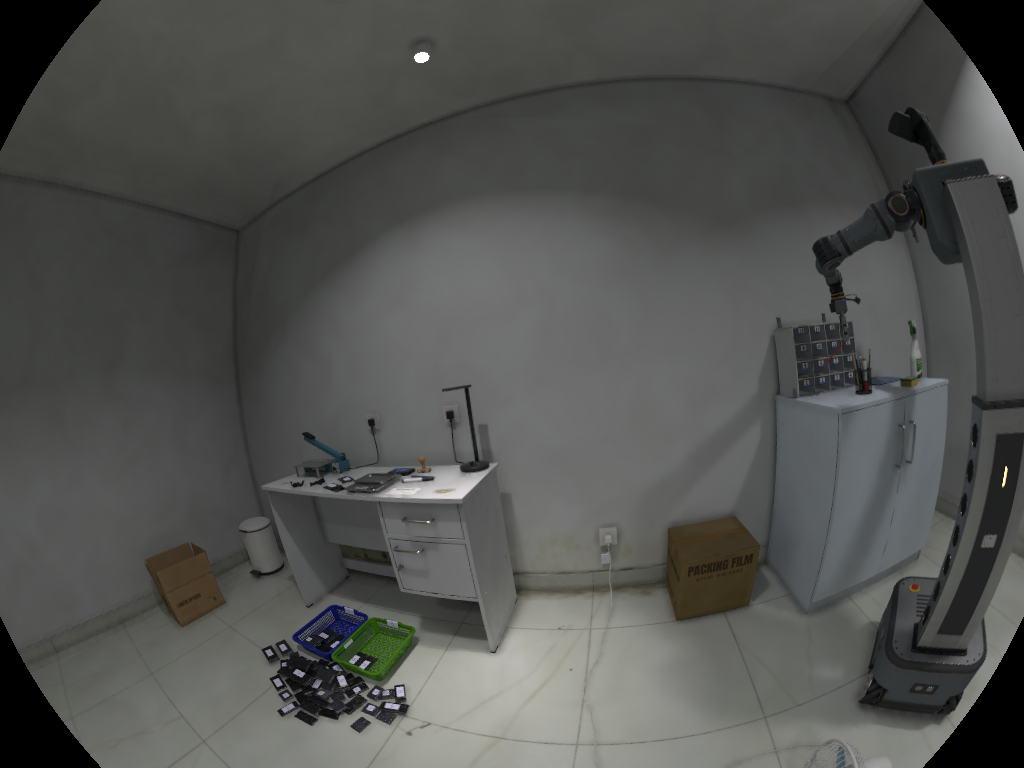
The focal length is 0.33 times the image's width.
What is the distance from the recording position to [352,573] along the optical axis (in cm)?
179.7

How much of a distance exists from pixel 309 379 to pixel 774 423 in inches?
100.63

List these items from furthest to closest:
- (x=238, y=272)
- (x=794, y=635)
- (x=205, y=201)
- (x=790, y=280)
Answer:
(x=238, y=272), (x=205, y=201), (x=790, y=280), (x=794, y=635)

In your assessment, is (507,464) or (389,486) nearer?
(389,486)

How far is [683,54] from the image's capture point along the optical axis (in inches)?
39.64

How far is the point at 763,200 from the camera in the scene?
117.5 centimetres

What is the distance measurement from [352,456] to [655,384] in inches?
65.03

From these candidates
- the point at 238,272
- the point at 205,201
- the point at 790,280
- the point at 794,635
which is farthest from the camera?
the point at 238,272

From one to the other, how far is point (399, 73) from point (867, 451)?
8.458 ft

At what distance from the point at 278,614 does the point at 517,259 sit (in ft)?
7.516

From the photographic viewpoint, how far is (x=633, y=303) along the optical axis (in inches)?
54.44

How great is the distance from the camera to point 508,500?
1.569 metres

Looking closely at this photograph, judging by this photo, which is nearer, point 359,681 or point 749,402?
point 359,681

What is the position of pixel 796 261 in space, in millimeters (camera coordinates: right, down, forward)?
(1381, -594, 1159)

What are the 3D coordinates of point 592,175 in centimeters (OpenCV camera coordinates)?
(38.6, -99.9, 138.1)

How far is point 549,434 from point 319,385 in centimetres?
138.4

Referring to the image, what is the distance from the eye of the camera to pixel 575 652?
3.420ft

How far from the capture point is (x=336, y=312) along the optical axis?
1762mm

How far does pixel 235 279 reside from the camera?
204.7 centimetres

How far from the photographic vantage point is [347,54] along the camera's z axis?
2.912ft

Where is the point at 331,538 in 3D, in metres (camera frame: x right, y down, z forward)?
(-1.056, 0.904, 1.647)

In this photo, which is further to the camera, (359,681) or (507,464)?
(507,464)

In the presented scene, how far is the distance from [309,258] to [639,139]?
204.9 centimetres
